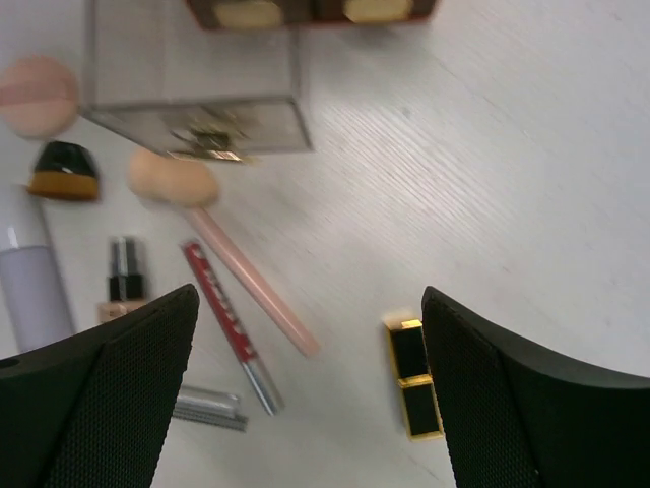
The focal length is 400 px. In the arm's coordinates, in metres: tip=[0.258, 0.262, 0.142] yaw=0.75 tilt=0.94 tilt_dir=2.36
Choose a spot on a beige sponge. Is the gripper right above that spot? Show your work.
Beige sponge: pixel (179, 182)
Where the gripper would land: (327, 283)
Error right in the image ~ -0.095 m
Error up in the image ~ 0.065 m
Image right, in the arm's axes = (cos(yaw), sin(yaw)) = (cos(0.75), sin(0.75)) = (0.732, 0.682)
Image up, in the arm's axes = (-sin(yaw), cos(yaw)) = (-0.682, 0.732)
Move = error right * image right + error up * image up = -0.095 * (0.732, 0.682) + 0.065 * (-0.682, 0.732) = (-0.114, -0.017) m
Goal = tip + move = (0.258, 0.262) + (-0.114, -0.017) = (0.144, 0.245) m
Distance to move = sqrt((-0.114)**2 + (-0.017)**2) = 0.115 m
Lined up (within 0.02 m)? 0.115 >= 0.02, so no
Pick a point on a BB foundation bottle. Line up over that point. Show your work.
BB foundation bottle: pixel (127, 289)
Where the gripper would land: (327, 283)
Error right in the image ~ -0.129 m
Error up in the image ~ -0.004 m
Image right, in the arm's axes = (cos(yaw), sin(yaw)) = (cos(0.75), sin(0.75)) = (0.732, 0.682)
Image up, in the arm's axes = (-sin(yaw), cos(yaw)) = (-0.682, 0.732)
Move = error right * image right + error up * image up = -0.129 * (0.732, 0.682) + (-0.004) * (-0.682, 0.732) = (-0.092, -0.091) m
Goal = tip + move = (0.258, 0.262) + (-0.092, -0.091) = (0.166, 0.171) m
Distance to move = sqrt((-0.092)**2 + (-0.091)**2) = 0.129 m
Already lined up (within 0.02 m)? 0.129 >= 0.02, so no
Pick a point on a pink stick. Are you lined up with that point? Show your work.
Pink stick: pixel (204, 224)
Where the gripper would land: (327, 283)
Error right in the image ~ -0.086 m
Error up in the image ~ 0.041 m
Image right, in the arm's axes = (cos(yaw), sin(yaw)) = (cos(0.75), sin(0.75)) = (0.732, 0.682)
Image up, in the arm's axes = (-sin(yaw), cos(yaw)) = (-0.682, 0.732)
Move = error right * image right + error up * image up = -0.086 * (0.732, 0.682) + 0.041 * (-0.682, 0.732) = (-0.091, -0.029) m
Goal = tip + move = (0.258, 0.262) + (-0.091, -0.029) = (0.167, 0.233) m
Distance to move = sqrt((-0.091)**2 + (-0.029)**2) = 0.096 m
Lined up (within 0.02 m)? 0.096 >= 0.02, so no
